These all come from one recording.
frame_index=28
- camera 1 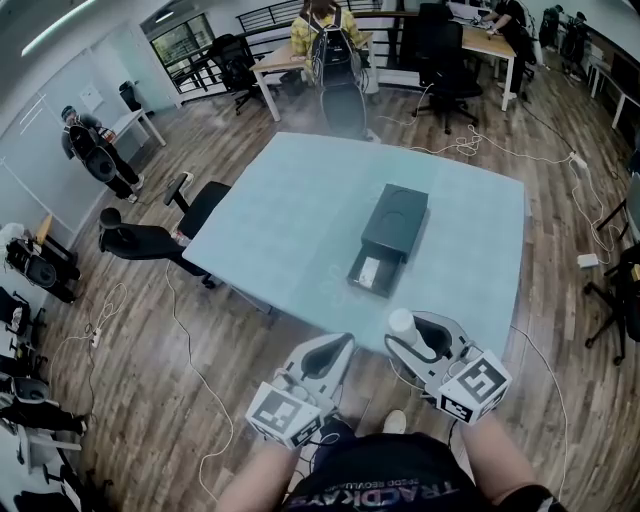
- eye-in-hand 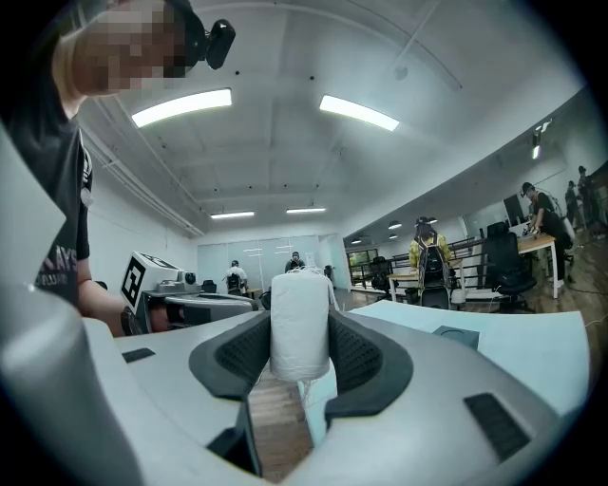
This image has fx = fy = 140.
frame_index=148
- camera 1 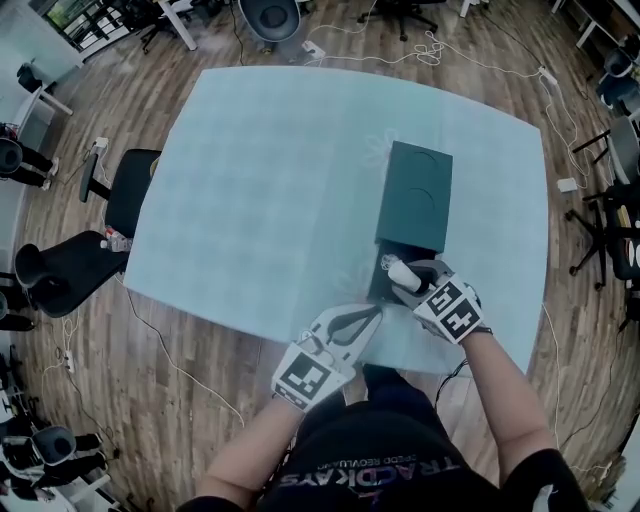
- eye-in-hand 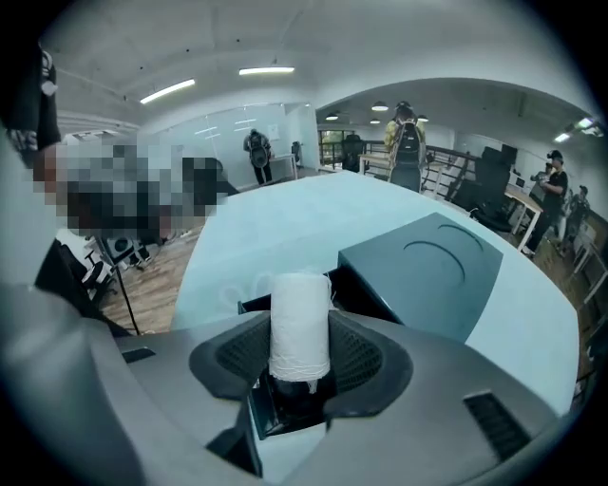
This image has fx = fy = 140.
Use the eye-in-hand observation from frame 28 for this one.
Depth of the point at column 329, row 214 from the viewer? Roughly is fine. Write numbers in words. nineteen feet
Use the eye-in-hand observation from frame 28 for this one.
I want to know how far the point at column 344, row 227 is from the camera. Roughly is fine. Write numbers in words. nineteen feet
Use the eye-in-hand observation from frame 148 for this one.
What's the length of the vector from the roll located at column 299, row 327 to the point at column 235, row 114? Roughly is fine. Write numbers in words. seventeen feet
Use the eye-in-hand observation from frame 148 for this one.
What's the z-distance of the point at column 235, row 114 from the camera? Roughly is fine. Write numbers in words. ten feet
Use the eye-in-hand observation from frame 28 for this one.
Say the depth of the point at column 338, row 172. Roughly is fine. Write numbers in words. thirteen feet
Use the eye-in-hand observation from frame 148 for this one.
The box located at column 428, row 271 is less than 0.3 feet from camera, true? no
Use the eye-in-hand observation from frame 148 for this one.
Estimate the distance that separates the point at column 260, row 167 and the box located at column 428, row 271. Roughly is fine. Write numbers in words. eleven feet
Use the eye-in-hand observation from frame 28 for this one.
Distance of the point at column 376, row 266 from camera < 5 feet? no
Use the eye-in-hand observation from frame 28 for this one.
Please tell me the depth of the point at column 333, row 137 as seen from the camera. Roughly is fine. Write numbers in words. nine feet
